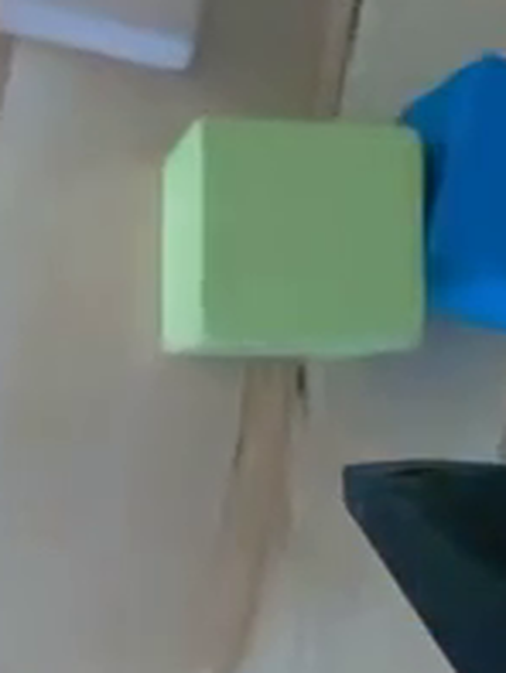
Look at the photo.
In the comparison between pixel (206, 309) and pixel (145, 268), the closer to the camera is pixel (206, 309).
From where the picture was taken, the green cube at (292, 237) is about 14.2 cm away.
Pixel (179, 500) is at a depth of 16.9 cm.
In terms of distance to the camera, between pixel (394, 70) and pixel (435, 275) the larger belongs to pixel (394, 70).
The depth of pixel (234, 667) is 17.0 cm.
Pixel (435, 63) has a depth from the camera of 18.4 cm.
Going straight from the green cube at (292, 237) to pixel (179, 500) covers 4.9 cm.
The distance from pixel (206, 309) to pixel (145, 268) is 3.2 cm.
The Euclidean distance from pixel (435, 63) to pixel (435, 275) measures 5.0 cm.
